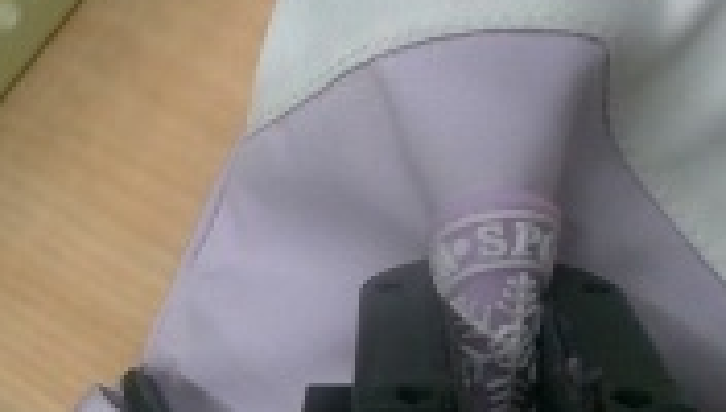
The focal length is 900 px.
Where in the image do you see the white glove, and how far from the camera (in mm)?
[678,35], 93 mm

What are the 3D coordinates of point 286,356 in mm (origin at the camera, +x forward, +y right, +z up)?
(134, -11, -23)

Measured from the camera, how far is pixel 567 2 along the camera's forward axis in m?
0.09

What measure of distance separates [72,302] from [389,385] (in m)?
0.22

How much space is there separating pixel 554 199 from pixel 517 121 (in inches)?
0.41

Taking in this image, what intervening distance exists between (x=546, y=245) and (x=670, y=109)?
0.02m

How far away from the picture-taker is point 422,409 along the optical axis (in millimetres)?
73

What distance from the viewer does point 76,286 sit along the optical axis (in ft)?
0.90

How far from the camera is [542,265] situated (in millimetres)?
94

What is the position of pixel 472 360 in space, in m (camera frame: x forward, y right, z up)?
(0.093, 0.011, -0.016)

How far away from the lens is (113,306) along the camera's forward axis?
0.27 meters

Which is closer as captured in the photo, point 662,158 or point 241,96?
point 662,158

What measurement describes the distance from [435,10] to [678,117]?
0.03m

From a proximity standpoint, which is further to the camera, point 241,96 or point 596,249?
point 241,96

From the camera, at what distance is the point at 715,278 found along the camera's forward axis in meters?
0.10

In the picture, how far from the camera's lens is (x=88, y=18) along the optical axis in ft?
1.08

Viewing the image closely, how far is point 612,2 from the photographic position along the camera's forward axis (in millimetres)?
90

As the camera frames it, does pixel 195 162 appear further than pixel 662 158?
Yes
